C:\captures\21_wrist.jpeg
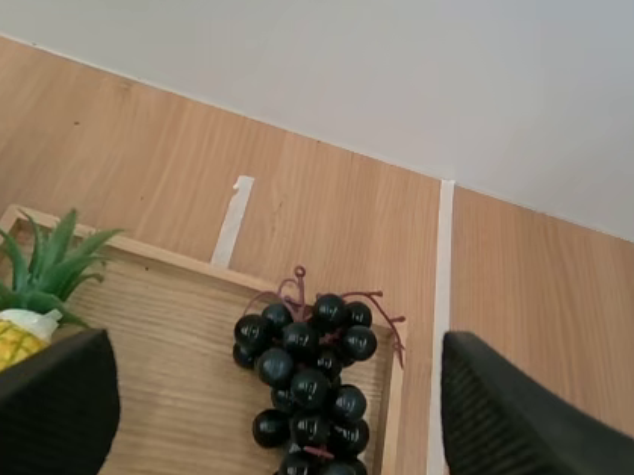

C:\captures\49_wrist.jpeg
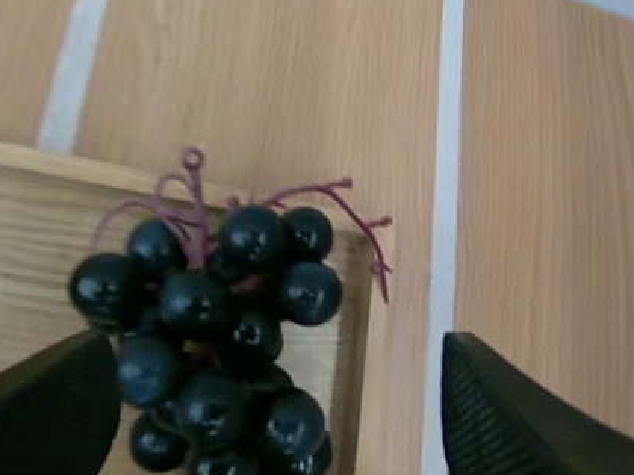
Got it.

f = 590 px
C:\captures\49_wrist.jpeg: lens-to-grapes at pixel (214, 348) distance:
17.7 centimetres
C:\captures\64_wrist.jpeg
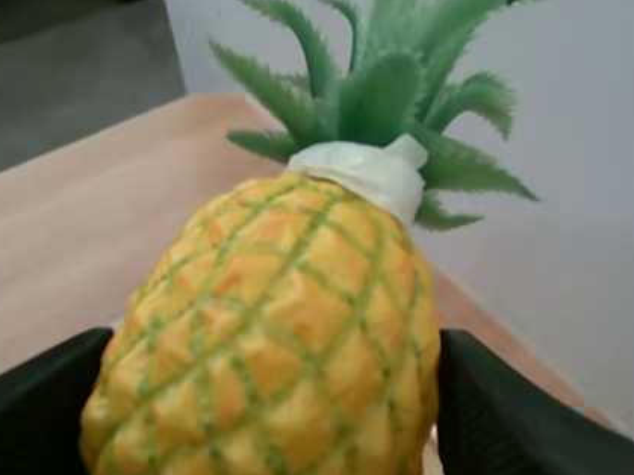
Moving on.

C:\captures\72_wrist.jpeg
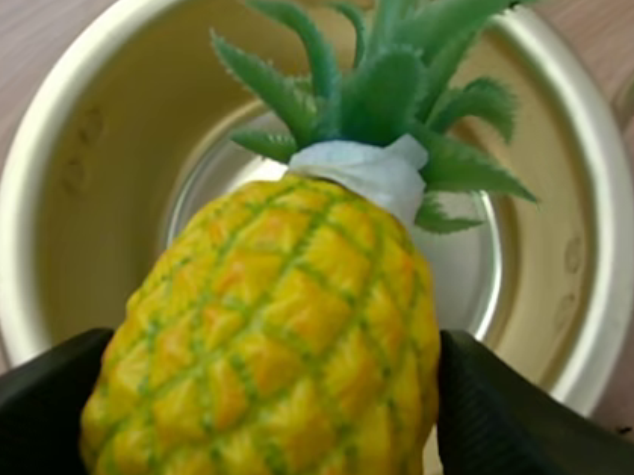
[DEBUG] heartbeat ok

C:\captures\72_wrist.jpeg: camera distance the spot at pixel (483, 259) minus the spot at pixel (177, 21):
3.4 centimetres
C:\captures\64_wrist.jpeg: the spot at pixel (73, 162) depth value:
54.2 centimetres
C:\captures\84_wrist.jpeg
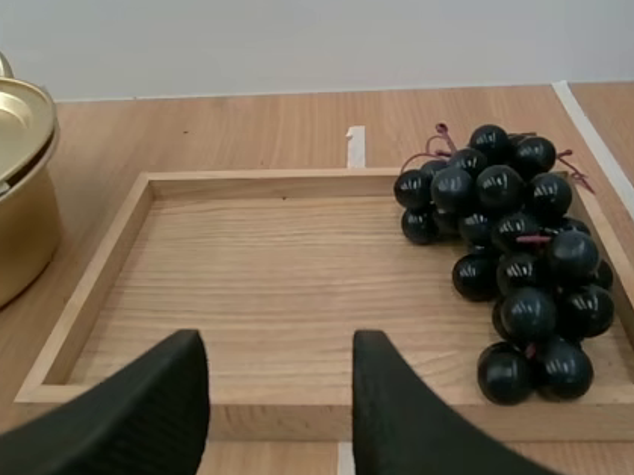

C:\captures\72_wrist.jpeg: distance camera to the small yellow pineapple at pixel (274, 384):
8.0 centimetres
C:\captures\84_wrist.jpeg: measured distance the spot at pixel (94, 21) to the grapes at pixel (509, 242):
37.4 centimetres
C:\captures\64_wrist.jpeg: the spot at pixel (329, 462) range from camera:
8.6 centimetres
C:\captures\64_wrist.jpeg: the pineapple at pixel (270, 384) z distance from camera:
8.3 centimetres
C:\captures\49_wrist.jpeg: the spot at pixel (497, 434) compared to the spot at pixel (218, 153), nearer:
The spot at pixel (497, 434)
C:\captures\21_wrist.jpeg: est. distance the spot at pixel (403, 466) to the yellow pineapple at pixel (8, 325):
24.0 centimetres
